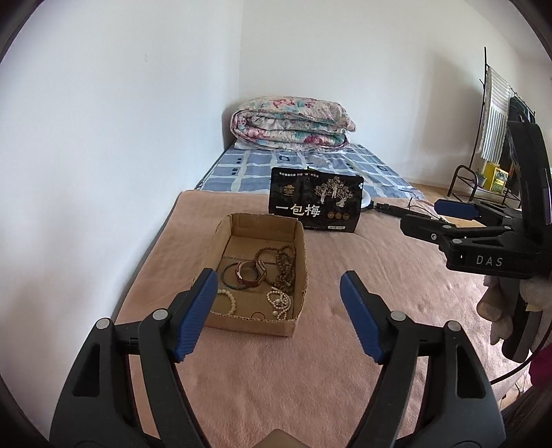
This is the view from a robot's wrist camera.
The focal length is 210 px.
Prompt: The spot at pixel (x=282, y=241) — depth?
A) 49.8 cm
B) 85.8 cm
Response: A)

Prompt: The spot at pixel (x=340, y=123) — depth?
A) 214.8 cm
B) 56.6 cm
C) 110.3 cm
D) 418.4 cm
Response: C)

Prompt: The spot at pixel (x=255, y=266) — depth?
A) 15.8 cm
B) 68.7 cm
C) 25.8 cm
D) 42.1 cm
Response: D)

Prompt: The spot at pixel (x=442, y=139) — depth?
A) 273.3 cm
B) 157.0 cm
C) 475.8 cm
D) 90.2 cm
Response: B)

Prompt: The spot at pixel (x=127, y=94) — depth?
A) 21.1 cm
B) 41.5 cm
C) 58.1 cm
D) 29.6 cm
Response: D)

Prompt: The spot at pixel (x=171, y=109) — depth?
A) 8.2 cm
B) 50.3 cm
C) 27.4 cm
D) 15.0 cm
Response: B)

